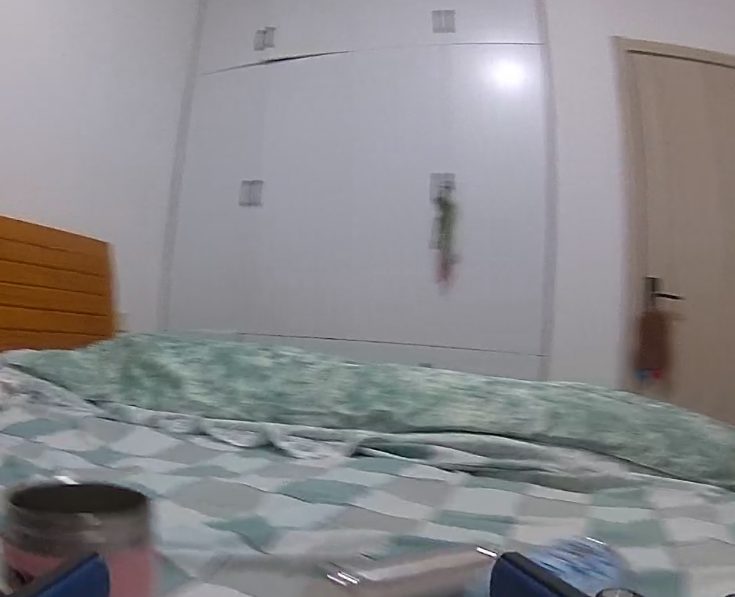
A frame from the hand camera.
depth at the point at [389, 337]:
237 cm
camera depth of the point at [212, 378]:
133 cm
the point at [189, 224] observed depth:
273 cm
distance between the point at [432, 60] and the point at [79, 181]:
159 cm
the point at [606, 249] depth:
218 cm
